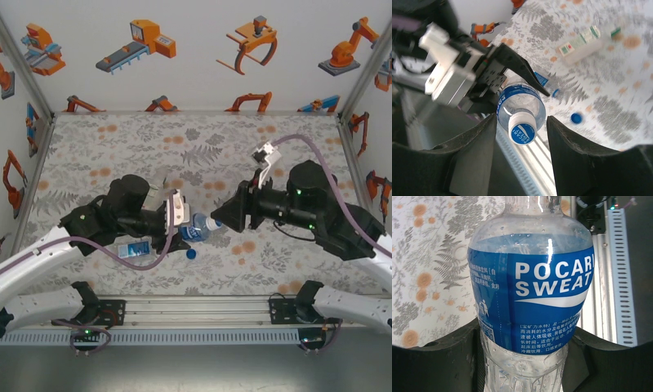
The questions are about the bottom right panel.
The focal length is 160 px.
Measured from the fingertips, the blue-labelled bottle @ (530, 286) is 3.7 in away.
